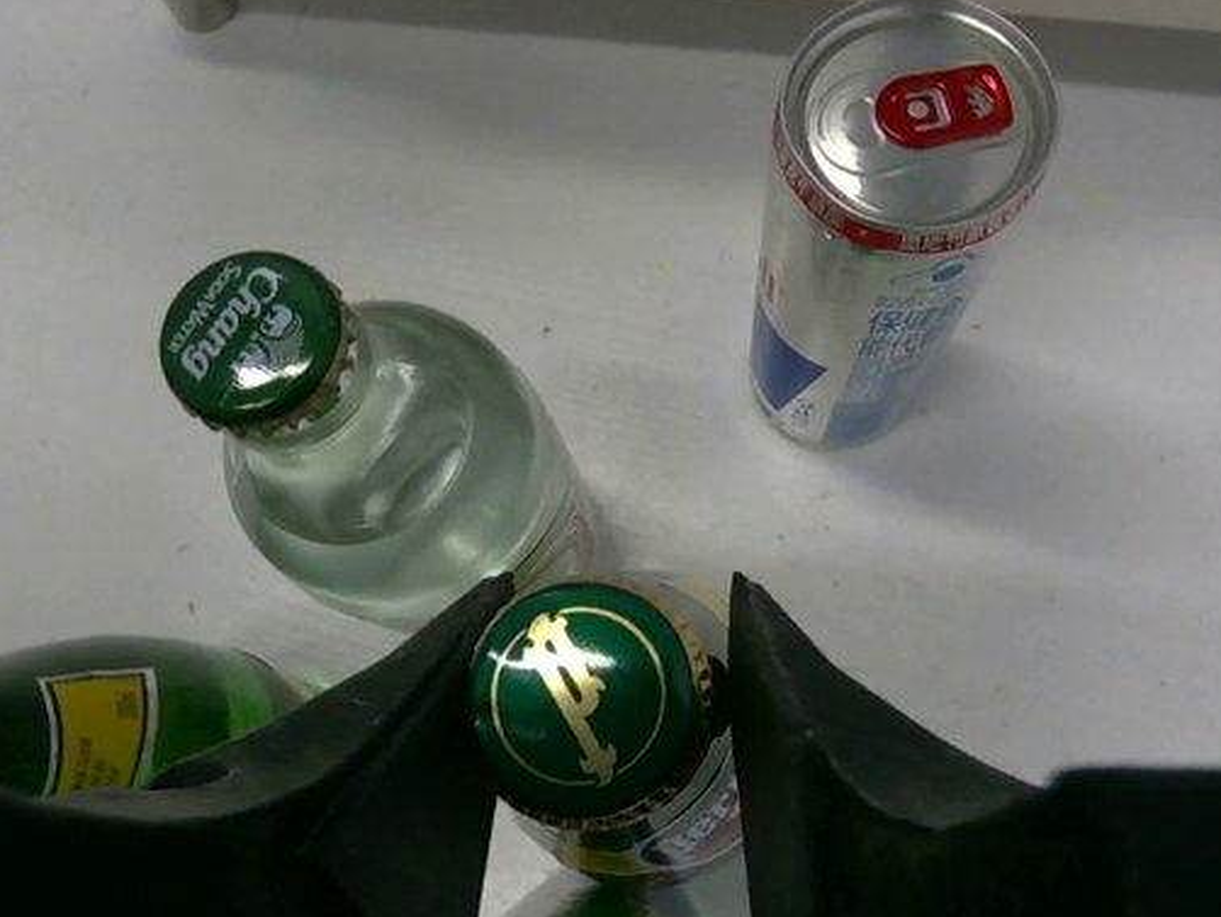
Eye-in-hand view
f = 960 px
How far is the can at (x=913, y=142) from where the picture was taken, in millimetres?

roughly 175 mm

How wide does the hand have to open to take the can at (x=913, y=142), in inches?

roughly 1.8 in

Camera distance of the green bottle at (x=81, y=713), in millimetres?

roughly 174 mm

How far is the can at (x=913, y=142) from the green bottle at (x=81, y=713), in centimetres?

roughly 18.5 cm

